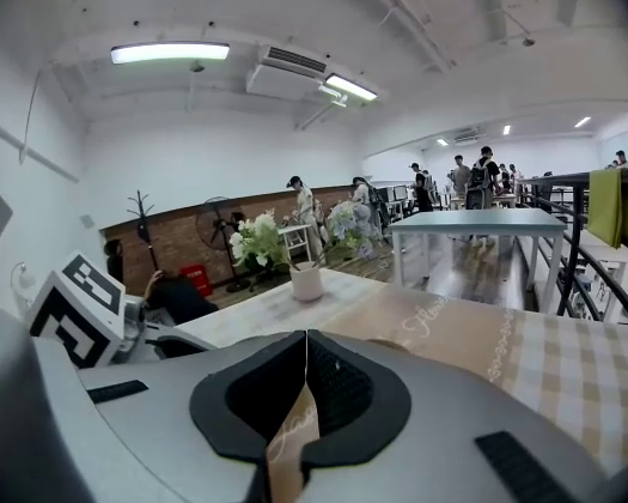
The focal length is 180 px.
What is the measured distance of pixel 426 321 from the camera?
12.33 inches

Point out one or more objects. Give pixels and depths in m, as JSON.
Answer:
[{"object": "white vase", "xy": [306, 279], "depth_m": 0.476}]

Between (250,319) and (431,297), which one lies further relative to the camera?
(250,319)

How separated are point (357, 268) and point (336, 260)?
1.874 ft

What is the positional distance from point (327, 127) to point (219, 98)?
2.426 meters

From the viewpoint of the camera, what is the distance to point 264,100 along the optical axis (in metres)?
2.597

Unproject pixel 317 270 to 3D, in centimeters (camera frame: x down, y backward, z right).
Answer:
(5.1, -48.9, 1.0)

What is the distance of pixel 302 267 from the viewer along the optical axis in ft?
1.720

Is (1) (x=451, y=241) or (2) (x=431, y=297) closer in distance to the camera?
(2) (x=431, y=297)

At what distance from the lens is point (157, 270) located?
1.974 meters

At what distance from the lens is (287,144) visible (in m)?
3.198

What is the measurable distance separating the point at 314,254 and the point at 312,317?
2493 millimetres

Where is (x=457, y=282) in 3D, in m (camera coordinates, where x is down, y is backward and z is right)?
(0.337, -1.649, 1.532)

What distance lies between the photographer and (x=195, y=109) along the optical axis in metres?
2.149

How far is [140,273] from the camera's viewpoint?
2081 millimetres

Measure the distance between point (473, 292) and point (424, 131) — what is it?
10.959ft

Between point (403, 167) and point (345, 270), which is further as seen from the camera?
point (403, 167)

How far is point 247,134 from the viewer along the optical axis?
2.725 meters
